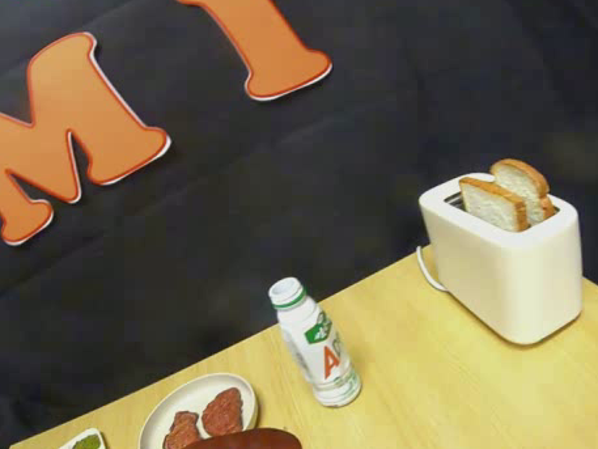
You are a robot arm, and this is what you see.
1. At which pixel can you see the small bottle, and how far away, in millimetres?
(x=316, y=343), 451 millimeters
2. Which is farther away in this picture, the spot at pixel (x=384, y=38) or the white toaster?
the spot at pixel (x=384, y=38)
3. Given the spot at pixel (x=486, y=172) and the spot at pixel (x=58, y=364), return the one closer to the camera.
the spot at pixel (x=58, y=364)
